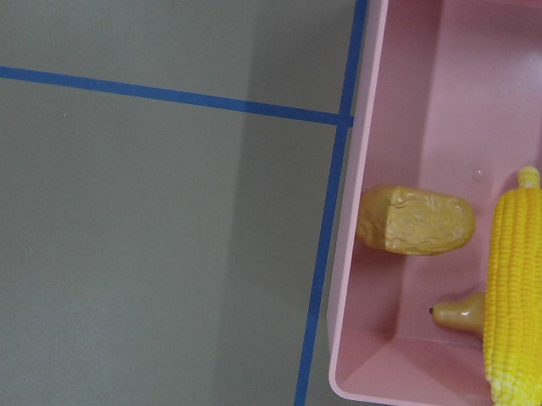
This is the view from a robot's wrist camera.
How far does the camera sit from the point at (258, 293) in centimeters? Number only. 35.7
Camera-to-point at (84, 130) range in centimeters? Number only. 35.2
What's the camera depth reading for the point at (212, 320) in centimeters? Number only. 36.0
Depth reading at the point at (123, 106) in centimeters? Number only. 35.0
From this vantage point, how far off is the point at (152, 32) in centimeters? Number only. 34.5
Is distance camera to the point at (283, 305) smaller than 20 centimetres? no
How far away from the viewer does the point at (266, 306) sit in centimeters? Number only. 35.8
